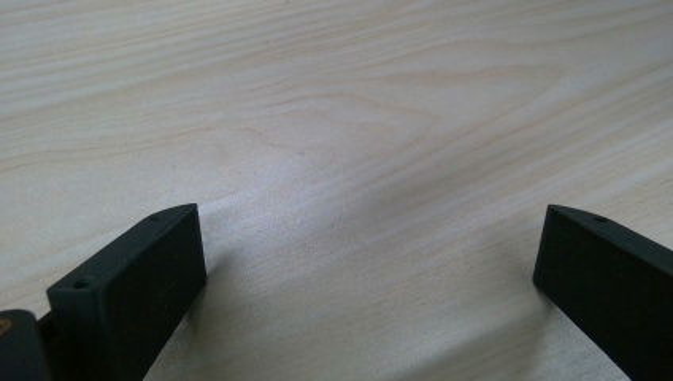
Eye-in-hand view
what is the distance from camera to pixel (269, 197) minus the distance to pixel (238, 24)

-4.3 centimetres

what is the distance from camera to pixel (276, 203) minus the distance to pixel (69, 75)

-2.5 centimetres

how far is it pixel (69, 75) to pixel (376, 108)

13.6 centimetres

